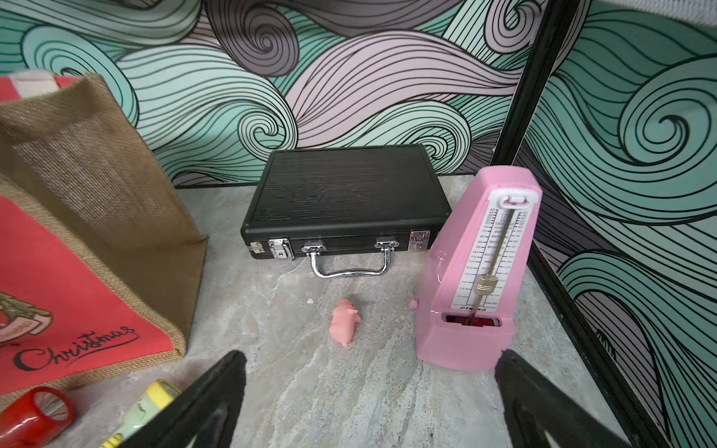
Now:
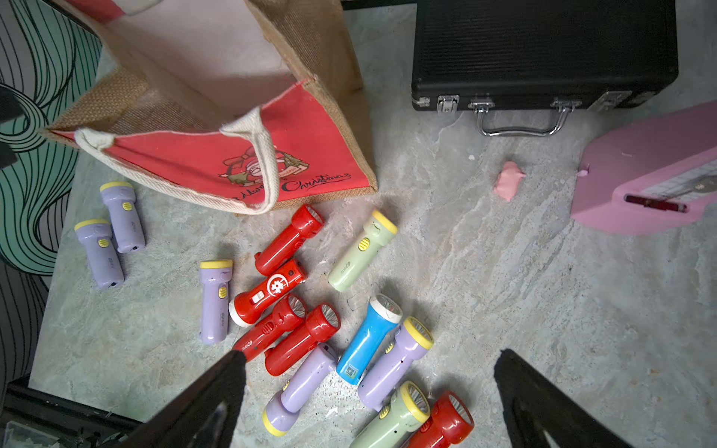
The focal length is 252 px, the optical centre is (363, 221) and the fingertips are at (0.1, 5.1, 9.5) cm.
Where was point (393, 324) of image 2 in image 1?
out of view
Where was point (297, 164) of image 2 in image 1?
[31, 313]
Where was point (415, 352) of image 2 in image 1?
out of view
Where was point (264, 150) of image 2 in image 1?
out of view
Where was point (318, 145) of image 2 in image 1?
[50, 275]
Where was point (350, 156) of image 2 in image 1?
[111, 293]
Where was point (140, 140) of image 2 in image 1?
out of view
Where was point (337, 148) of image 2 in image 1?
[84, 280]
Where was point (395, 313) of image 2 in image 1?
out of view
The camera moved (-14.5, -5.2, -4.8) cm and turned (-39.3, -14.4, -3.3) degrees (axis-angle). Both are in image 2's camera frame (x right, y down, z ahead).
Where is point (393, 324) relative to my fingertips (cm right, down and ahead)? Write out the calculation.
Same point in image 1: out of view, so can't triangulate
Estimated depth ≈ 33.6 cm
Right of the camera ≈ 4.0 cm
Down from the camera ≈ 12.8 cm
Offset = (right, down, depth) - fingertips = (4.0, 12.8, 33.6) - (0.1, 5.1, 9.5) = (3.9, 7.7, 24.1) cm
Would the fingertips close on that exact spot? no
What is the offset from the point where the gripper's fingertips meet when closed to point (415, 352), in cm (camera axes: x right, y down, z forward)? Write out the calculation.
Same point in image 1: out of view, so can't triangulate
Estimated depth ≈ 32.5 cm
Right of the camera ≈ 6.7 cm
Down from the camera ≈ 15.8 cm
Offset = (right, down, depth) - fingertips = (6.7, 15.8, 32.5) - (0.1, 5.1, 9.5) = (6.6, 10.7, 23.0) cm
Would the fingertips close on that exact spot? no
